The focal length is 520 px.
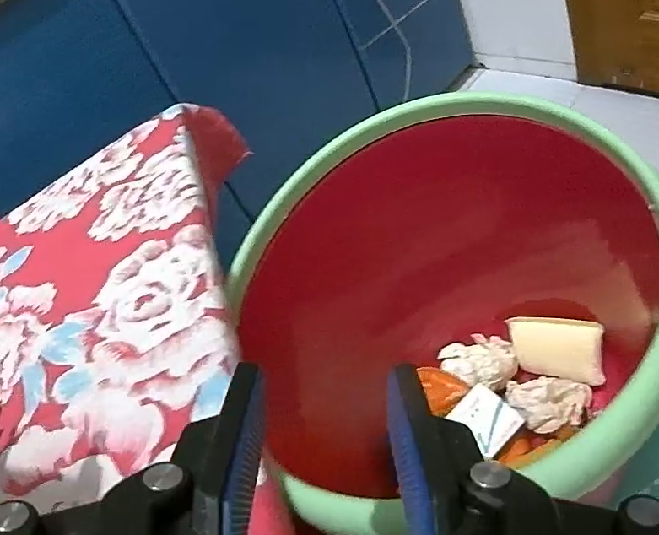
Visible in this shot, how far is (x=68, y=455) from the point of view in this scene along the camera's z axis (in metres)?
0.217

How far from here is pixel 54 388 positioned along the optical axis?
9.97 inches

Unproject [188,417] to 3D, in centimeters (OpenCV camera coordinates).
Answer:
(-5.9, 6.4, 20.7)

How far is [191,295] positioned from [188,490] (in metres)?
0.188

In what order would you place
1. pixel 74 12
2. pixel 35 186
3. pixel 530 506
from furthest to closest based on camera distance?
pixel 35 186 > pixel 74 12 > pixel 530 506

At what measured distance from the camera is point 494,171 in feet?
1.027

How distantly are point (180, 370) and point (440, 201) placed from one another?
0.207m

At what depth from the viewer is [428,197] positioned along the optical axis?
1.125ft

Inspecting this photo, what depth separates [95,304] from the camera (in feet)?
0.950

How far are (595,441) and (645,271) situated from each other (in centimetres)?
12.6

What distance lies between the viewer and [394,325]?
412 millimetres

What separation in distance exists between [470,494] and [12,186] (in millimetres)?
746

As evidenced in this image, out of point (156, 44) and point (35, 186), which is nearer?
point (35, 186)

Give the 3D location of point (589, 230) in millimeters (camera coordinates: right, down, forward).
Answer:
(160, -21, 291)

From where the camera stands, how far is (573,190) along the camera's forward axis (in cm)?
27.9

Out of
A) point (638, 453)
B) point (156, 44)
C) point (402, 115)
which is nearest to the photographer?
point (402, 115)

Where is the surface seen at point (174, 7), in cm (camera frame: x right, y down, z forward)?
(-24.1, -40.1, 70.4)

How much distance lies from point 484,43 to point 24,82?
43.01 inches

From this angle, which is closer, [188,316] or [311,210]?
[188,316]

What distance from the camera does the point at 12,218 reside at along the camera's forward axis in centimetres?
45.2

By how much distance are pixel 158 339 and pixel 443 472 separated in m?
0.194

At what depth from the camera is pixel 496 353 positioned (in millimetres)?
422

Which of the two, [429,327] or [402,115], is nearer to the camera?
[402,115]
